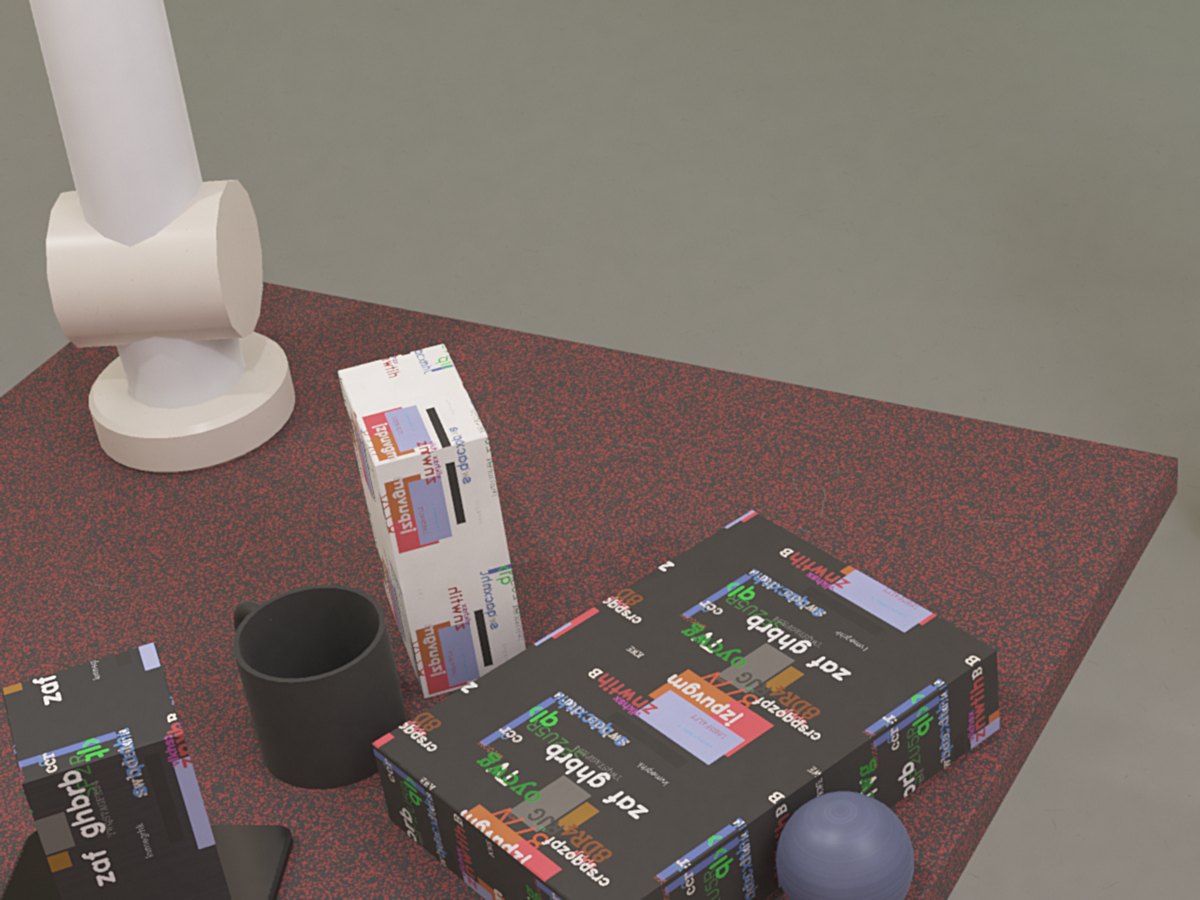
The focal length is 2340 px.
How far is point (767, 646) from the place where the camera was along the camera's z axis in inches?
49.03

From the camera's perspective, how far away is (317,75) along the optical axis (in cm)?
378.3

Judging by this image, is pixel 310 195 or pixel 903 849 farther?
pixel 310 195

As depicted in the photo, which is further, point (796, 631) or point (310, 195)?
point (310, 195)

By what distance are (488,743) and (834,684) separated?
18.1 cm

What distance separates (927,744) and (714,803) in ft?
0.429

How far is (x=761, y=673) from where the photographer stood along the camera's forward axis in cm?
122.8

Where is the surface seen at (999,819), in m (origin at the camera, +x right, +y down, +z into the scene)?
(0.377, 0.348, 2.209)

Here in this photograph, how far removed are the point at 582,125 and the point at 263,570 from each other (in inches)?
84.59

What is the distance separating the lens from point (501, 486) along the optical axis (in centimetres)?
149.7

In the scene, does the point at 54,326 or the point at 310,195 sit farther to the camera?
the point at 310,195

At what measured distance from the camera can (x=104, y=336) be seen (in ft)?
4.996

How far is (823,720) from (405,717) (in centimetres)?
24.9

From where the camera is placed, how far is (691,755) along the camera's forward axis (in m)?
1.182

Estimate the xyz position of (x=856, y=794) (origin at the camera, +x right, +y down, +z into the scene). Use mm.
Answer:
(124, 167, 1136)

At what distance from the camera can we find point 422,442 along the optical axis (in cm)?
125.2

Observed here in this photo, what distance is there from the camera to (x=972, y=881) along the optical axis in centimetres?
214.7
